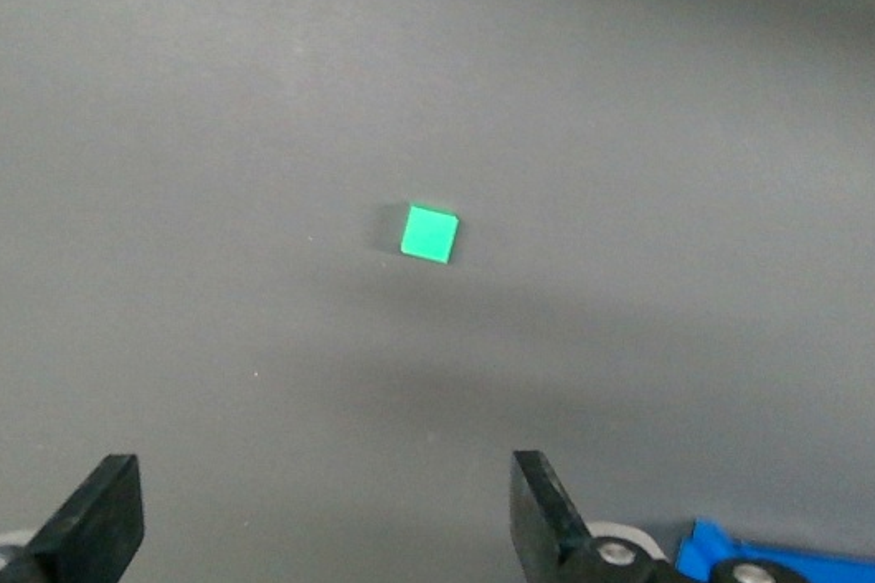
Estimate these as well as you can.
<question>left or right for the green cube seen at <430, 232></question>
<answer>right</answer>
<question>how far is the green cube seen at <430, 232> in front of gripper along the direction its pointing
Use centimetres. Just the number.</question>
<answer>34</answer>
